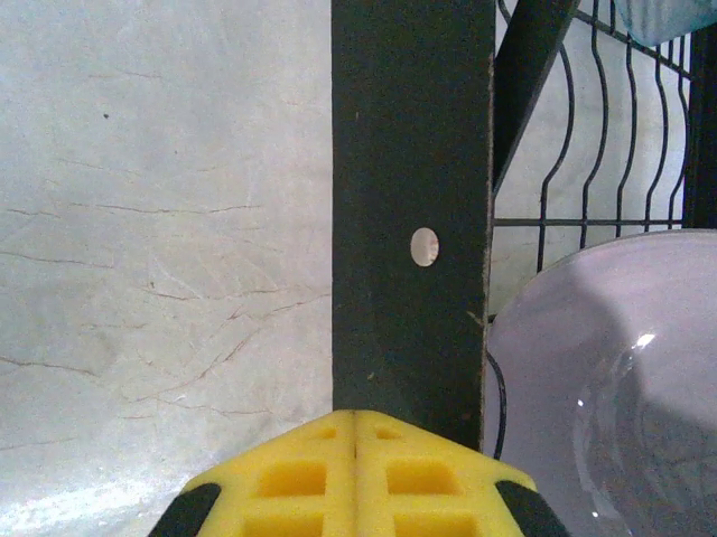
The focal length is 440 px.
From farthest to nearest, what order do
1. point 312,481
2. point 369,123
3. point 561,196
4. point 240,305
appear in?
point 561,196 > point 240,305 > point 369,123 > point 312,481

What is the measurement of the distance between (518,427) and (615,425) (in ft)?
0.116

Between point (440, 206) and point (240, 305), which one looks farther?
point (240, 305)

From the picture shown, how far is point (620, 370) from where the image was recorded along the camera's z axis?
163 millimetres

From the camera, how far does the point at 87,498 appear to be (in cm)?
11.0

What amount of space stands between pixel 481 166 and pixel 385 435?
2.02 inches

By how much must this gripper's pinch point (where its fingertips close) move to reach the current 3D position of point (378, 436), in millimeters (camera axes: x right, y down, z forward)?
(4, -5, -14)

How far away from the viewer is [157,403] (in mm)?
119

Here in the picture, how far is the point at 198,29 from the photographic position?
0.119 m

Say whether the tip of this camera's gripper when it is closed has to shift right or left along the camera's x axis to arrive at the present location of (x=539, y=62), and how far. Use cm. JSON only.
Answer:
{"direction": "right", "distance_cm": 3.2}

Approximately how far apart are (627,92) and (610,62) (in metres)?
0.023

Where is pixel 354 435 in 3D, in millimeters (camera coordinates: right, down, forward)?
(0, 29, 78)

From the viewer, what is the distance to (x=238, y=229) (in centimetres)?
12.9

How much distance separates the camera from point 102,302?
10.9 centimetres

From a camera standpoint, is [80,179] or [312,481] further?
[80,179]

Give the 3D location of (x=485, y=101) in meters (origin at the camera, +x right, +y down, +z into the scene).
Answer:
(0.023, -0.029, 0.076)

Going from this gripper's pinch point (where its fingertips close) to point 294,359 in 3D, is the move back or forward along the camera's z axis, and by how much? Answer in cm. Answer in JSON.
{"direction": "forward", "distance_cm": 5.1}

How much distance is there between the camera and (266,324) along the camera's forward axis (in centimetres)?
13.7

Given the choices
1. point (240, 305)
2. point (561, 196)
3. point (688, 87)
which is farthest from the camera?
point (688, 87)

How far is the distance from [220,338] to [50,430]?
0.149 feet

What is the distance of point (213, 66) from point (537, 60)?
87 mm

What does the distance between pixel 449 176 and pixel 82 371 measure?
9.9 cm

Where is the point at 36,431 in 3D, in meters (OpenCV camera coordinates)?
(-0.075, 0.038, 0.103)

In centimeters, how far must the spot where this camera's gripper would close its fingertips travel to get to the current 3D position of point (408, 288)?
3.4

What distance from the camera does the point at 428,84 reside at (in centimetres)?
8.6

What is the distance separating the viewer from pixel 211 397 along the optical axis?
0.420ft

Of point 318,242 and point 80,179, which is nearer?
point 80,179
